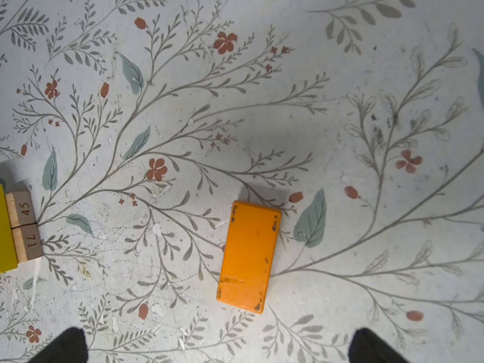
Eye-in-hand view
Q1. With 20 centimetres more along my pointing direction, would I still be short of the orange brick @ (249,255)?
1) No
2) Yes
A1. 1

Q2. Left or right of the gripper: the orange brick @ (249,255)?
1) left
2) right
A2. 2

